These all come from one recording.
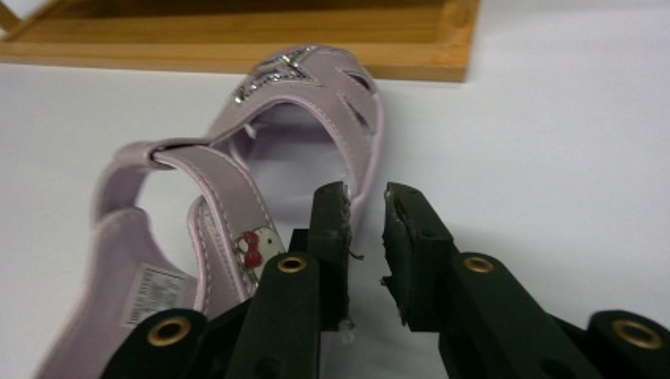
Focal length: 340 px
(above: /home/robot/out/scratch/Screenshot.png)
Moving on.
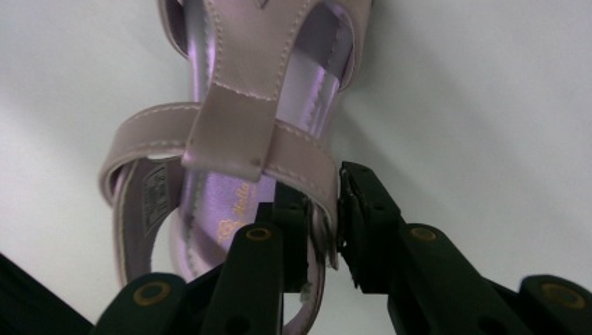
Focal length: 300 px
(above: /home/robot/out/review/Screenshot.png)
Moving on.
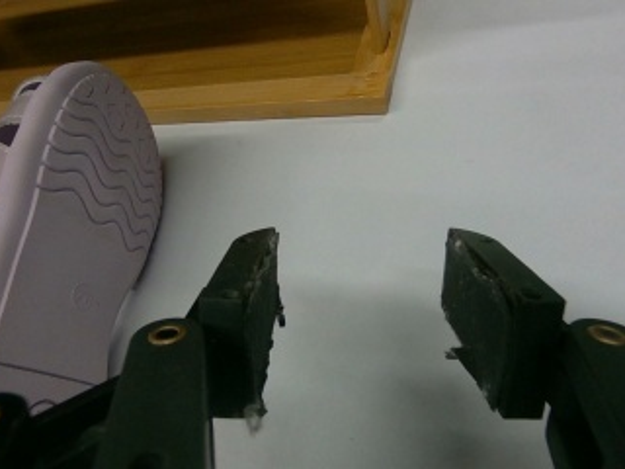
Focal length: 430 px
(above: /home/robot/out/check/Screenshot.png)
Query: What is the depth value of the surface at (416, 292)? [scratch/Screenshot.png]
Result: Depth: 7.5 cm.
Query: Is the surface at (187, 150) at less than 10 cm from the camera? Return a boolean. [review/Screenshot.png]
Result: true
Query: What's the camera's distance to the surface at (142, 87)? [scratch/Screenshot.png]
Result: It's 25.0 cm away.
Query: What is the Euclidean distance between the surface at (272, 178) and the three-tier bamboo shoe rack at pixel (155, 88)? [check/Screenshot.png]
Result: Just about 11.9 cm.
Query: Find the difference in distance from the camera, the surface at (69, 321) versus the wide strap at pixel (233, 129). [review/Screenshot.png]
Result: by 9.0 cm
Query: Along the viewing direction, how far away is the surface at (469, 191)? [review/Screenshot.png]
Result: About 13.8 cm from the camera.
